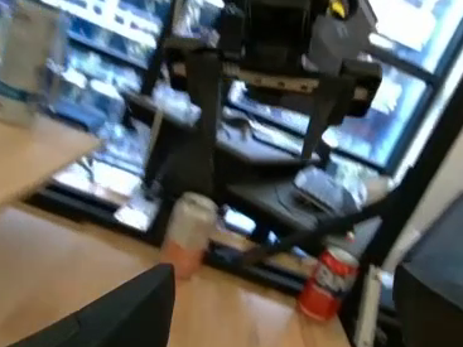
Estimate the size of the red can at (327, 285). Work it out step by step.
Real span ≈ 12.4 cm
Endpoints: (310, 317), (346, 252)
Span in pixels = √((346 − 310)² + (317 − 252)²) = 74 px
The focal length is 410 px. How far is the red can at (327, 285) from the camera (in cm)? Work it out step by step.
Depth = focal length × real span ÷ span in pixels = 410 × 12.4 ÷ 74 = 68.7 cm
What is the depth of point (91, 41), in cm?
306.6
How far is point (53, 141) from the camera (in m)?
0.53
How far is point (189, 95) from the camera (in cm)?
36.3
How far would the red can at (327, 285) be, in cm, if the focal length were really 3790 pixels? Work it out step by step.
Depth = focal length × real span ÷ span in pixels = 3790 × 12.4 ÷ 74 = 635.1 cm
